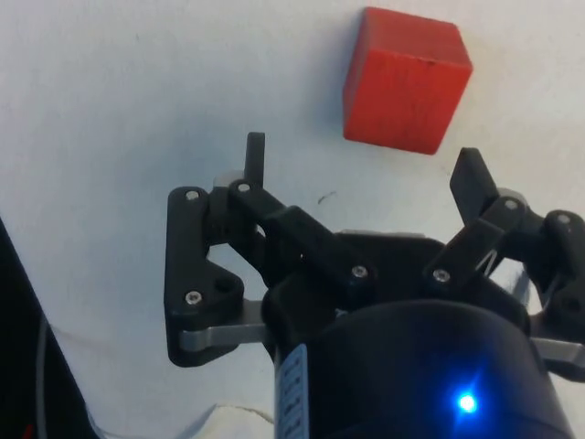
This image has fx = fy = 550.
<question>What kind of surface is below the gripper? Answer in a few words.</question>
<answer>A whitish surface with some marks</answer>
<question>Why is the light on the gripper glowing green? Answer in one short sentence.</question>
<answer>The light on the gripper is glowing blue, not green.</answer>
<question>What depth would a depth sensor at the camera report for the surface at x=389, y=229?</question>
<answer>387 mm</answer>
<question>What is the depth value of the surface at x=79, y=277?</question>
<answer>439 mm</answer>
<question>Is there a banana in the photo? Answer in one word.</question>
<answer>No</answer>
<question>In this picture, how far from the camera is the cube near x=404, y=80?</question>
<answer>258 mm</answer>
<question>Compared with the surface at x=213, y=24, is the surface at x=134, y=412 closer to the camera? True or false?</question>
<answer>False</answer>
